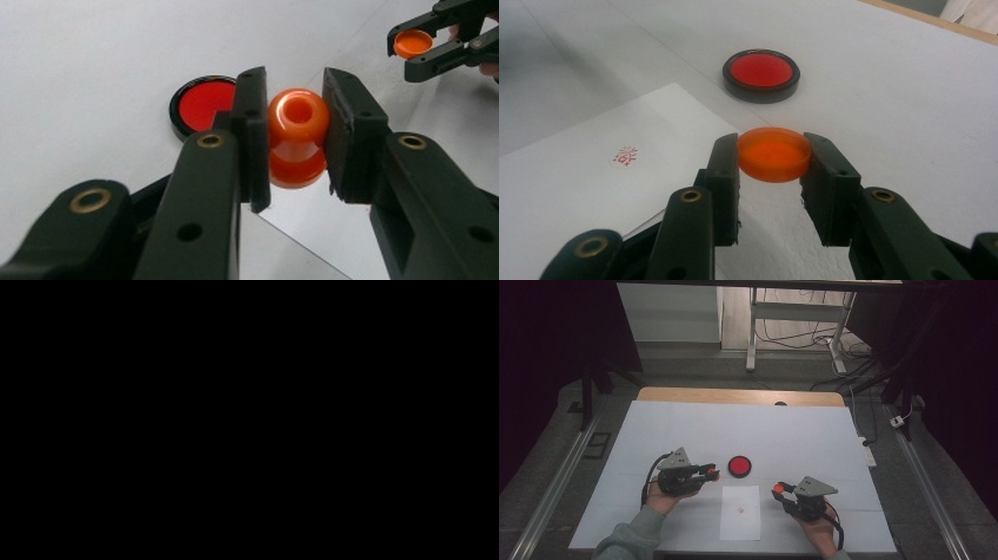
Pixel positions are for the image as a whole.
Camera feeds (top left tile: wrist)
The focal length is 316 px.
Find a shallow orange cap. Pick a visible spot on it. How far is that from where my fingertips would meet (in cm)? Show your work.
Where the fingertips would meet: at (286, 111), depth ≈ 10.8 cm
Shallow orange cap: at (412, 42), depth ≈ 24.3 cm
Ahead = object depth - fingertip depth = 24.3 - 10.8 = 13.5 cm
Right of the fingertips ≈ 10.4 cm
Down from the fingertips ≈ -5.9 cm
Straight-line distance = √(ahead² + right² + down²) = √(13.5² + 10.4² + (-5.9)²) = 18.0 cm
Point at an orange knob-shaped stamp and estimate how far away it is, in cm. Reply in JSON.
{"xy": [298, 141], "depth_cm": 9.4}
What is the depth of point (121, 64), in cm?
26.3
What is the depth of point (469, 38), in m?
0.267
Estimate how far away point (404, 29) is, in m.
0.243
